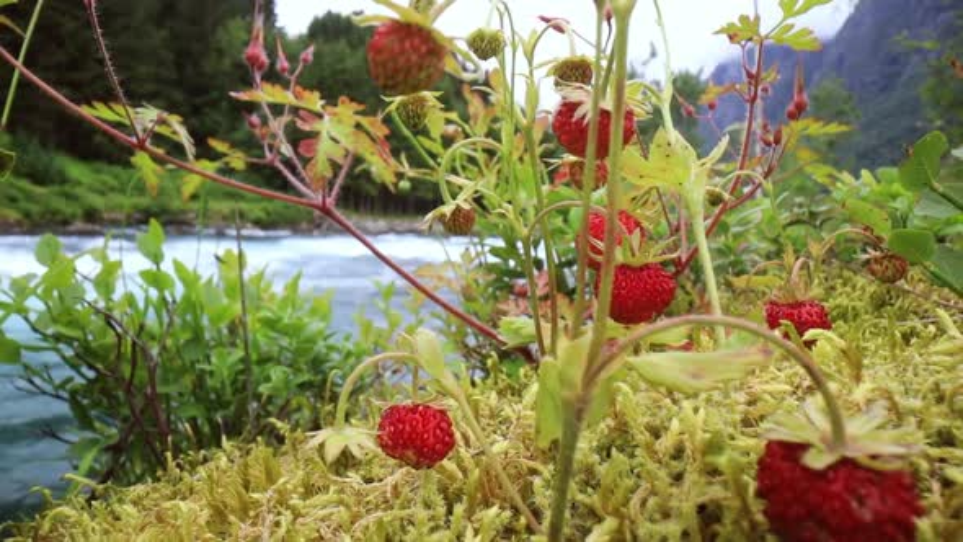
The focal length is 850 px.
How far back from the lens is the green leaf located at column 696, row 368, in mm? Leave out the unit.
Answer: 88
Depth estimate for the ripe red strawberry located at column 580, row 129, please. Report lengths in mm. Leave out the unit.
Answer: 128
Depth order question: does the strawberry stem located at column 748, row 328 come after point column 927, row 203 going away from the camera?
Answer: No
